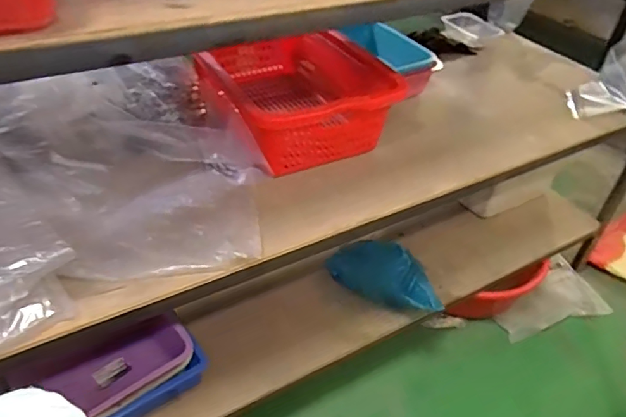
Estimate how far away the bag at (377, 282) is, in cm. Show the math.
Edges: (332, 255), (443, 310)
Real span ~ 28.1 cm
Span in pixels = sqrt((443 - 332)**2 + (310 - 255)**2) = 124 px
Focal length ~ 500 px
Depth = focal length * real span / span in pixels = 500 * 28.1 / 124 = 113.3 cm
